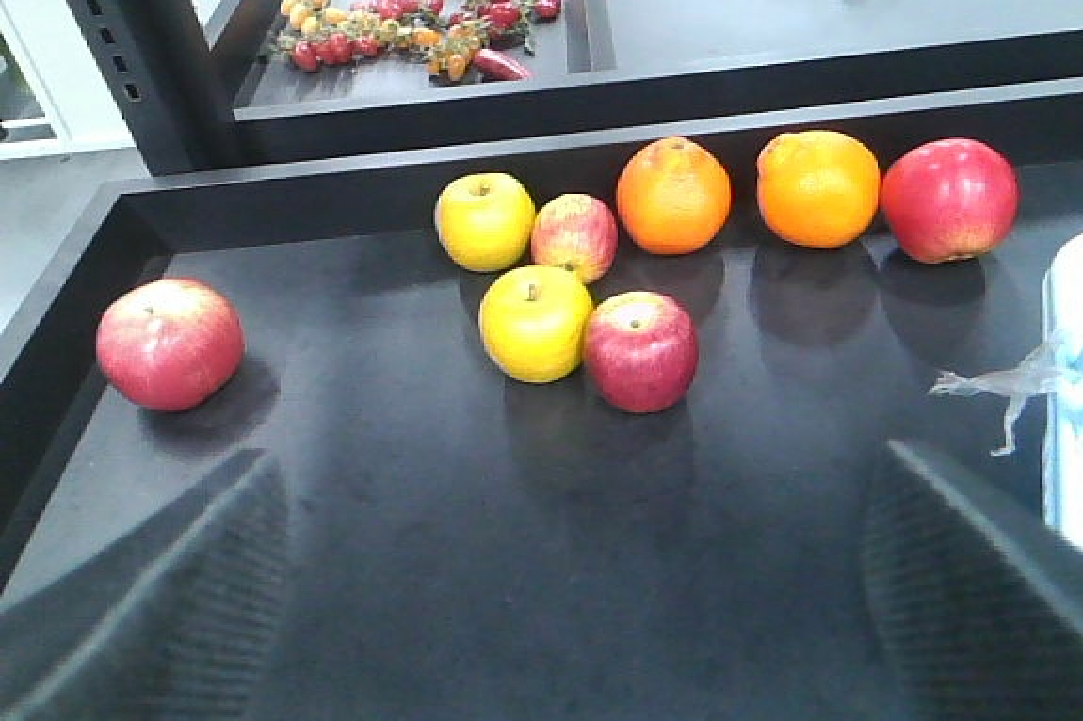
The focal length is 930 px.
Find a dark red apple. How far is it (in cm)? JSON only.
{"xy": [170, 337], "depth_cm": 62.8}
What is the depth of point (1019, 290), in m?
0.684
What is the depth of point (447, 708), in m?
0.483
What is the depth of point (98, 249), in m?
0.746
